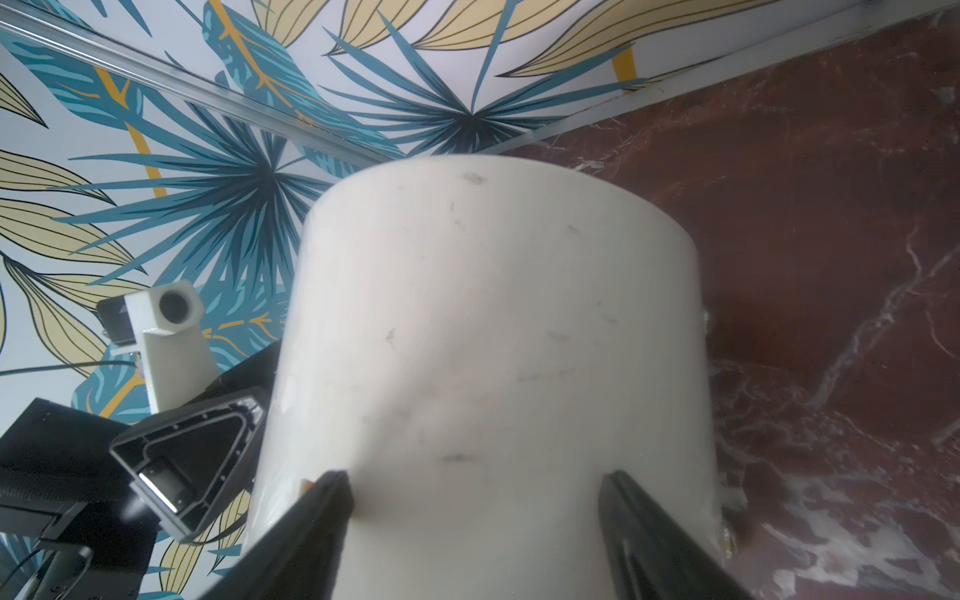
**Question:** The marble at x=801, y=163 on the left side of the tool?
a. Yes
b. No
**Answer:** b.

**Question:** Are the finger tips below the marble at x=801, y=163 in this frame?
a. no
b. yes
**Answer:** b.

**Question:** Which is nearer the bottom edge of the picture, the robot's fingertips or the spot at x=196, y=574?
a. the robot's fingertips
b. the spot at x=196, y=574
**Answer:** b.

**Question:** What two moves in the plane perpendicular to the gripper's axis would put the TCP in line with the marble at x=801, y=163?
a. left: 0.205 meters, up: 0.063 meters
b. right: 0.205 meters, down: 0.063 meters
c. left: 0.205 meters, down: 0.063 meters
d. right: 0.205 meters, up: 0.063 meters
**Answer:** d.

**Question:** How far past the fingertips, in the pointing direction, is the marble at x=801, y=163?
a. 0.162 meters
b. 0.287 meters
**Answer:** a.

